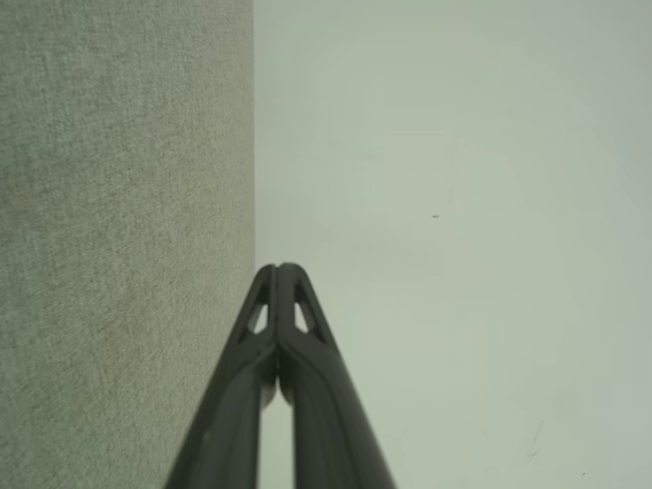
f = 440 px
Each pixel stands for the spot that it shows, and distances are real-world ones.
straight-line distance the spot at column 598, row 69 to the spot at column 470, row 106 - 109 mm
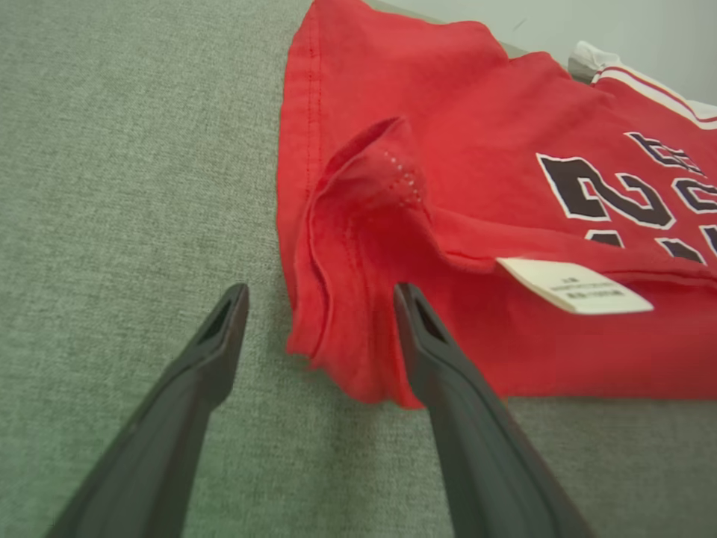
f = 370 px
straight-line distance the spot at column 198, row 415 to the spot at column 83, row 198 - 86 mm
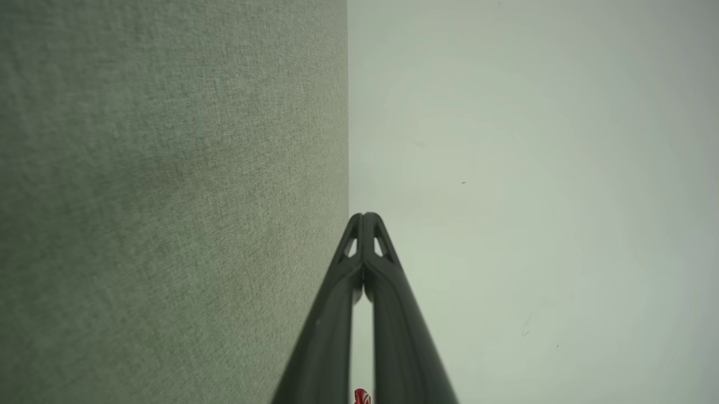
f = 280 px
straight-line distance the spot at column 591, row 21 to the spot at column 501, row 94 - 141 mm
